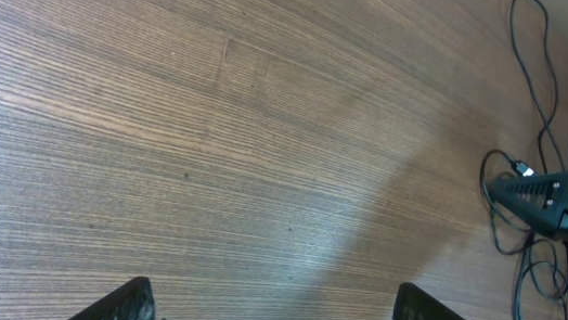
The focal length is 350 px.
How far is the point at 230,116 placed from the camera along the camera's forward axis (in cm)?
27.4

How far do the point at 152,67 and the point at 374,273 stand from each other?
26.4 cm

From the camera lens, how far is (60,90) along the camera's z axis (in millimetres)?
215

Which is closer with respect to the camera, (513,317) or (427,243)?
(427,243)

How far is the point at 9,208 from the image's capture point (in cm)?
19.4

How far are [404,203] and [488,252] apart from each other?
0.541ft

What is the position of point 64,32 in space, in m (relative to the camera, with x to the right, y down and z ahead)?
(-0.138, -0.080, 0.220)

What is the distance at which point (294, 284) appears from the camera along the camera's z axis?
28.6 centimetres

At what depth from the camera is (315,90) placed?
0.321m

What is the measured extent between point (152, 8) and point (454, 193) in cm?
36.8

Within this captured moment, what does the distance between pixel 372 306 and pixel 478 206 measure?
20.8 centimetres

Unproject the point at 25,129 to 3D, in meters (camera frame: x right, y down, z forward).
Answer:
(-0.151, -0.018, 0.203)

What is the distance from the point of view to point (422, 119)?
15.62 inches

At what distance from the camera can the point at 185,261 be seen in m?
0.243

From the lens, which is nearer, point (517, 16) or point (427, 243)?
point (427, 243)

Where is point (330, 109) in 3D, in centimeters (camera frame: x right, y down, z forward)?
(4.2, -4.7, 32.7)

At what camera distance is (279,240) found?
284 mm

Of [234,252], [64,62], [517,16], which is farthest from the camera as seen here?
[517,16]

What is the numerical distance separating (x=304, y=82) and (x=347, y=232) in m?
0.141

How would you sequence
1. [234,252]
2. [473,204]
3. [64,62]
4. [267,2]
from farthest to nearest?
[473,204] → [267,2] → [234,252] → [64,62]

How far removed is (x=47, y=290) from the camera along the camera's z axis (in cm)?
19.9
